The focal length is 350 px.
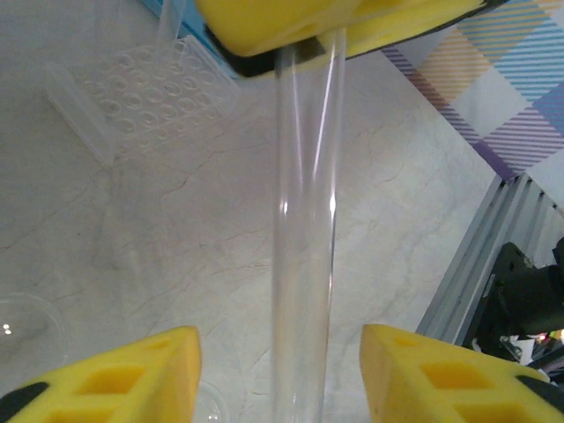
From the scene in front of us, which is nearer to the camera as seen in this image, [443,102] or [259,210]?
[259,210]

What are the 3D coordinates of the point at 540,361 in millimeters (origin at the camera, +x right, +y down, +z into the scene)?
(287, 162, 373)

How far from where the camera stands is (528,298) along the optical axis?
0.353 metres

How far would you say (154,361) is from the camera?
7.0 cm

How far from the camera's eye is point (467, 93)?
1.957ft

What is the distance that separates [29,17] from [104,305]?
259mm

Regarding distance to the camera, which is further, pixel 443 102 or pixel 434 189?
pixel 443 102

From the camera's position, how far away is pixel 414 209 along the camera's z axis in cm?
40.8

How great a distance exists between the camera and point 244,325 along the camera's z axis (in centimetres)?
25.2

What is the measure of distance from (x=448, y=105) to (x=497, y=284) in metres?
0.363

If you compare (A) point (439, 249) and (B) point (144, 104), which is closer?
(B) point (144, 104)

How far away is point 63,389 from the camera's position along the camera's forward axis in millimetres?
61

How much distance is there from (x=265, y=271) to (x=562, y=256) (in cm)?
28.9

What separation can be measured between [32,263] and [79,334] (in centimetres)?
5.3

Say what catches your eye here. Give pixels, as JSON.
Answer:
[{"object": "tube", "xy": [305, 220]}, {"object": "clear well plate", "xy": [145, 89]}]

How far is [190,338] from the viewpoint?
0.274 feet

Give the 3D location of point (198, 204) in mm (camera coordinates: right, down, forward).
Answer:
(-64, -6, 282)

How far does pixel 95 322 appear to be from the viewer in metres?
0.211
